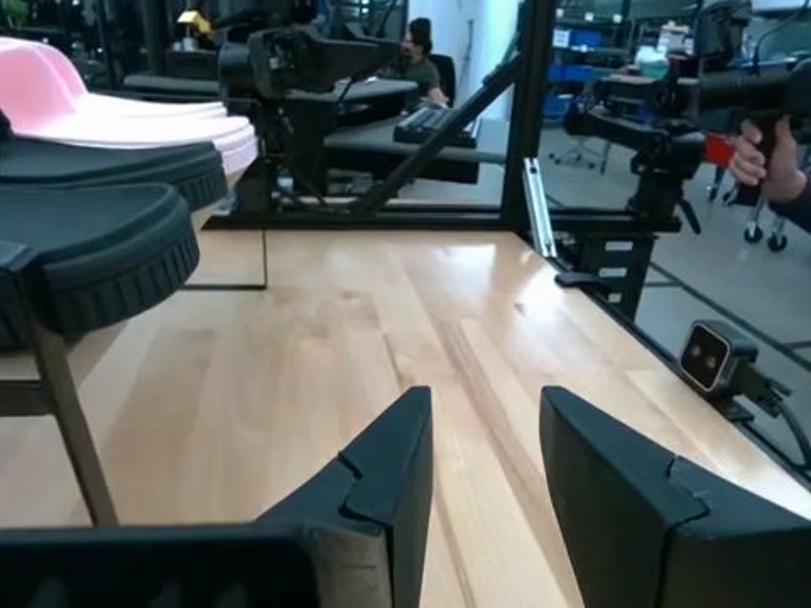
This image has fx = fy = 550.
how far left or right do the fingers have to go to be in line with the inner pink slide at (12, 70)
left 25.2 cm

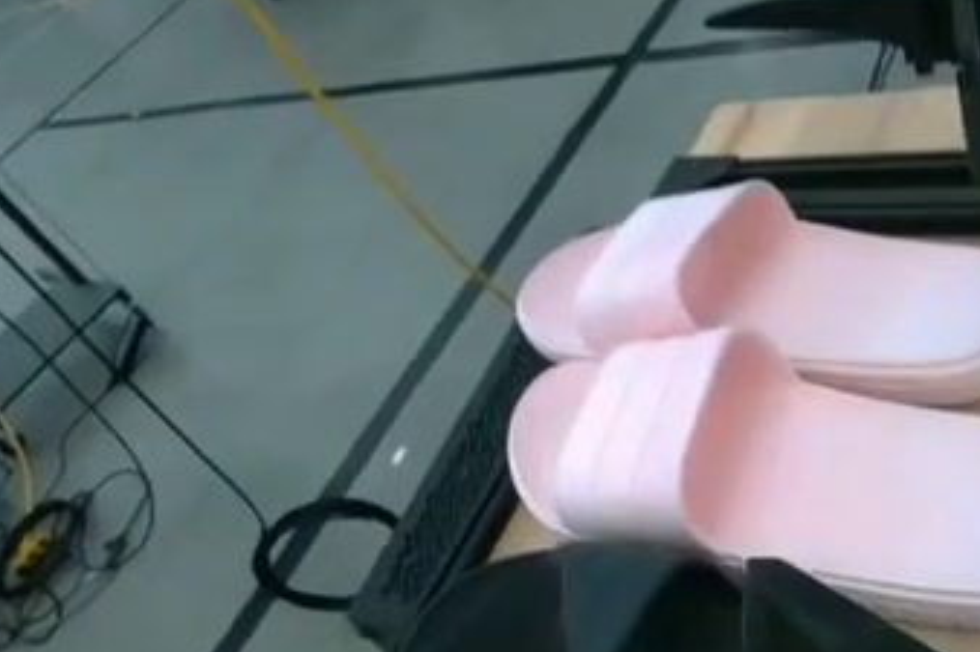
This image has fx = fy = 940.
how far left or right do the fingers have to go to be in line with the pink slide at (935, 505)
right 12.3 cm

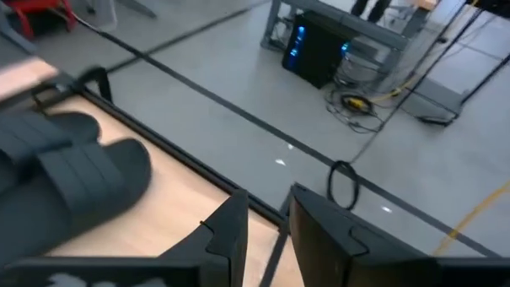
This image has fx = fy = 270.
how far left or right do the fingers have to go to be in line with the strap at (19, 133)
left 26.8 cm

